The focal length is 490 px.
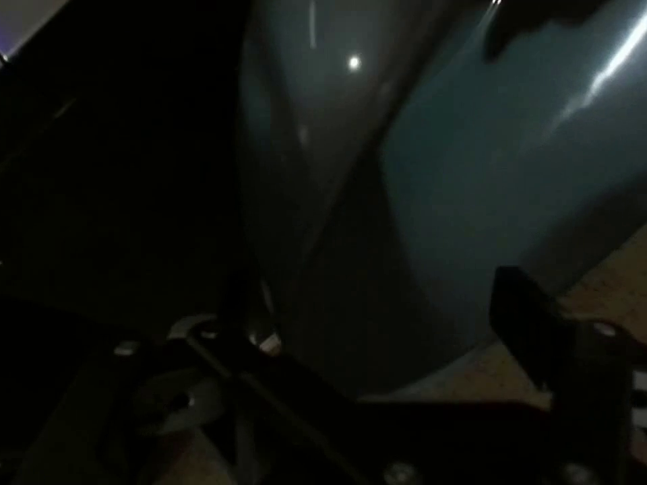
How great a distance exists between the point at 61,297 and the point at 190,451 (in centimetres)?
31.6

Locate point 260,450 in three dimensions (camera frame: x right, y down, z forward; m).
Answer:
(-0.013, 0.044, 0.102)

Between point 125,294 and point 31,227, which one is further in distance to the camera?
point 125,294

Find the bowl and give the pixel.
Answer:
(476,169)

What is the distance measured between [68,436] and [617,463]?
0.278ft

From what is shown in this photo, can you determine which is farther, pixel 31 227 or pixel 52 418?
pixel 31 227

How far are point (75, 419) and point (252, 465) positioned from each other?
0.119 ft

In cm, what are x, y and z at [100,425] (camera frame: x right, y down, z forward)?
(-3.9, 3.2, 8.4)

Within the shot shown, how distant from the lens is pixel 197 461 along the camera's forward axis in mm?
500

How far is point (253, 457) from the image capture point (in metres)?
0.10

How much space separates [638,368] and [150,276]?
241mm

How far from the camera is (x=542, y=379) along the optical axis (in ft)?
0.45

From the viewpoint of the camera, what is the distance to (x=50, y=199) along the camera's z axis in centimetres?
20.2

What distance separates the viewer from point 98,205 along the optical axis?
22.3 centimetres

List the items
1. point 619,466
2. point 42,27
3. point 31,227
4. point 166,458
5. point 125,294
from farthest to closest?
point 166,458, point 125,294, point 31,227, point 42,27, point 619,466

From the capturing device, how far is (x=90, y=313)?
10.69 inches

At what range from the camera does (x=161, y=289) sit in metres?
0.30

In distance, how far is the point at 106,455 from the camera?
78 millimetres
